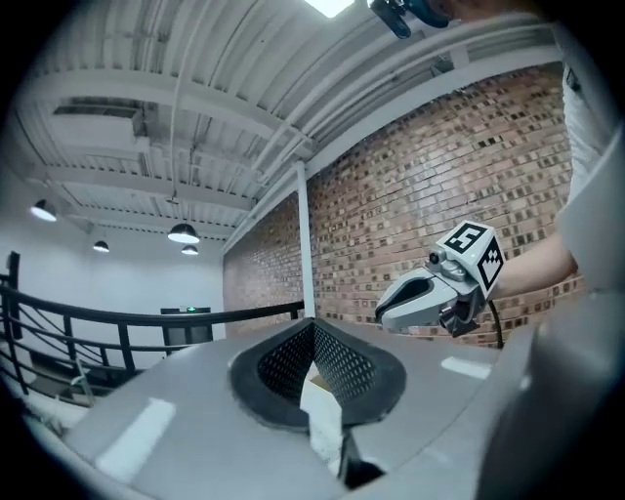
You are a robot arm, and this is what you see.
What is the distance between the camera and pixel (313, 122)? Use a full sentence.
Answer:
Pixel (313, 122) is at a depth of 1.15 m.
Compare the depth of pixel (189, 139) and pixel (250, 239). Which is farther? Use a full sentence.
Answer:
Of pixel (189, 139) and pixel (250, 239), the one farther from the camera is pixel (250, 239).
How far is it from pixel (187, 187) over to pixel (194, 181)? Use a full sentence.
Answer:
The actual distance between pixel (187, 187) and pixel (194, 181) is close to 0.19 m.
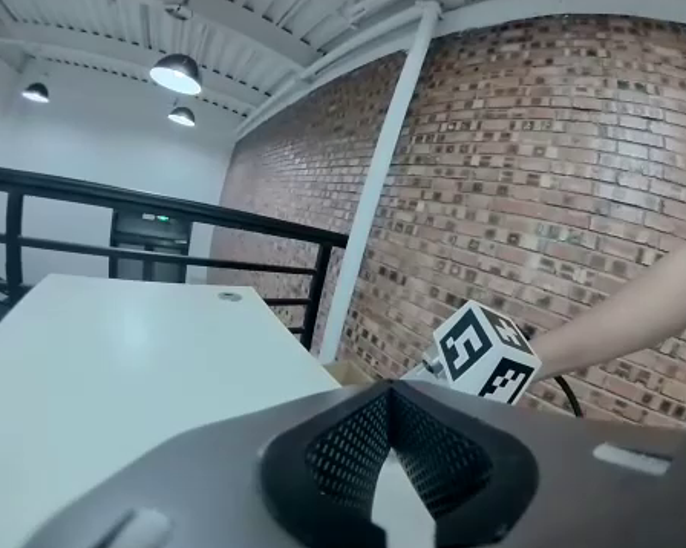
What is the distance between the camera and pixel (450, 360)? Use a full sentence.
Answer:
Pixel (450, 360) is at a depth of 0.18 m.
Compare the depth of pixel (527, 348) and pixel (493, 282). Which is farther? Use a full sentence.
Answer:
Of pixel (527, 348) and pixel (493, 282), the one farther from the camera is pixel (493, 282).
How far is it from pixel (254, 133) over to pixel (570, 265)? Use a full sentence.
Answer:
The actual distance between pixel (254, 133) and pixel (570, 265) is close to 4.69 m.
